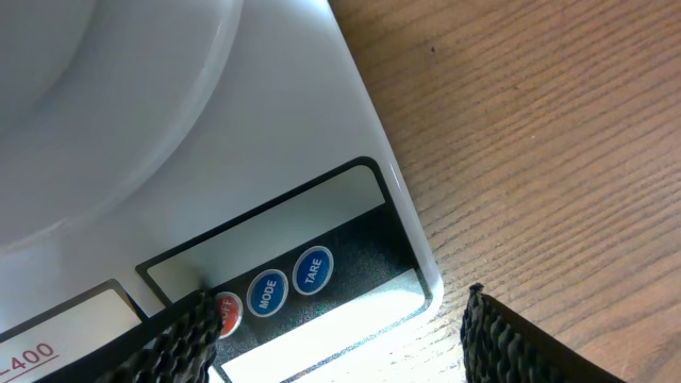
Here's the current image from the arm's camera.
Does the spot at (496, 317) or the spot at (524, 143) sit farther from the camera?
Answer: spot at (524, 143)
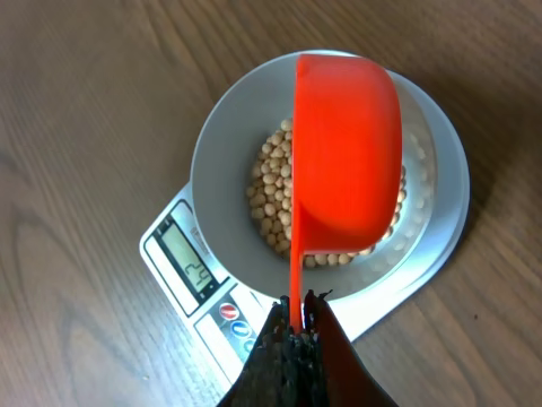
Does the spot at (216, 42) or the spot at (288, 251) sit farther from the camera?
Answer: spot at (216, 42)
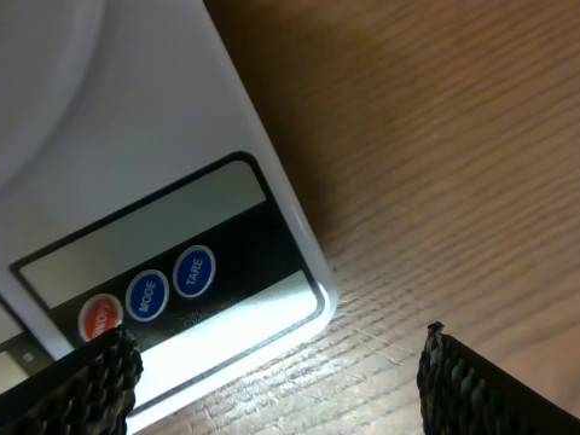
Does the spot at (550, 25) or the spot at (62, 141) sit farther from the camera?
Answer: spot at (550, 25)
